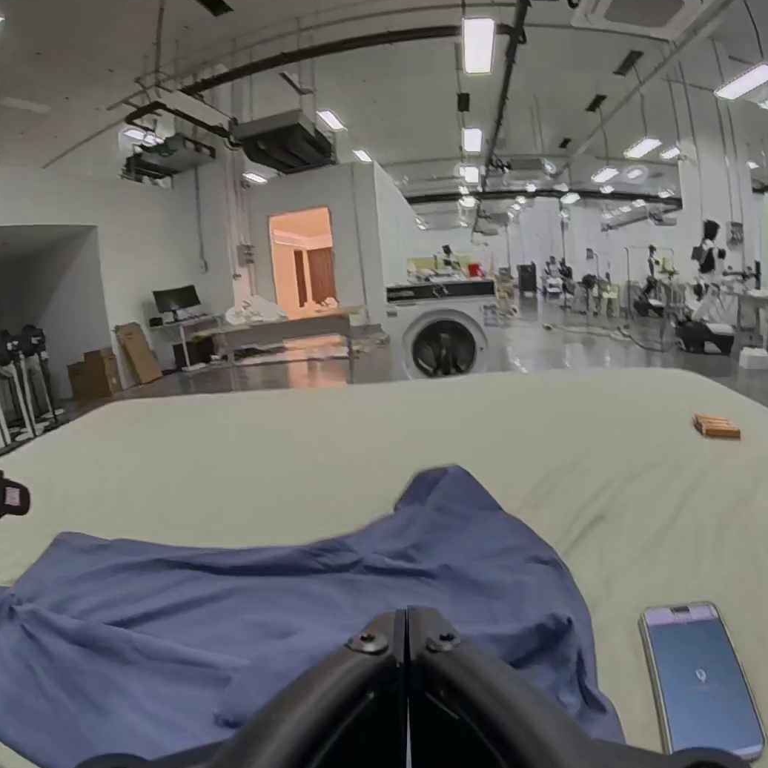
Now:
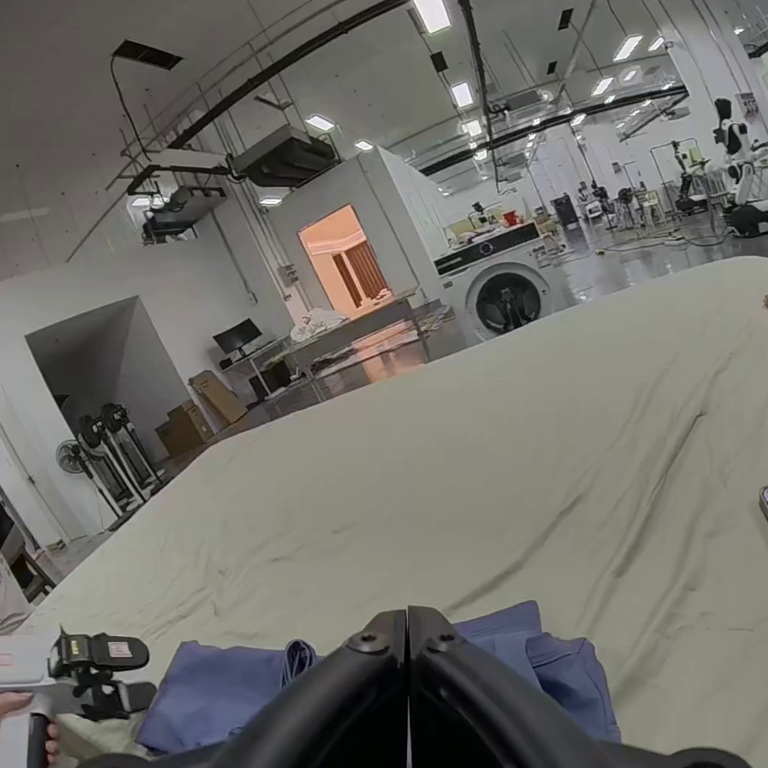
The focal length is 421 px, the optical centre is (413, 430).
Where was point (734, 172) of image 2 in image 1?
[698, 290]
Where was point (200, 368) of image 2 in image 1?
[130, 318]
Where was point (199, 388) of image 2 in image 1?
[123, 338]
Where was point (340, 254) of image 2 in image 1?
[302, 251]
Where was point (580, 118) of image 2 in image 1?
[573, 198]
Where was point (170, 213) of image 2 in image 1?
[157, 155]
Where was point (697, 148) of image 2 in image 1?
[672, 258]
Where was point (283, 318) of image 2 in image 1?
[225, 295]
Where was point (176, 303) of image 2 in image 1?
[129, 246]
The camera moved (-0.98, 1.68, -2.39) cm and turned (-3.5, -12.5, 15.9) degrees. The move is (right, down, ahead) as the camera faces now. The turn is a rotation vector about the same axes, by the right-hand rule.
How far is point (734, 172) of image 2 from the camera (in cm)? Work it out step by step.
Same point in image 1: (698, 290)
Lens distortion: too large to triangulate
Depth by eye ≈ 319.1 cm
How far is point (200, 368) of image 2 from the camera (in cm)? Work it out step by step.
Same point in image 1: (130, 318)
Lens distortion: too large to triangulate
Depth by eye ≈ 582.8 cm
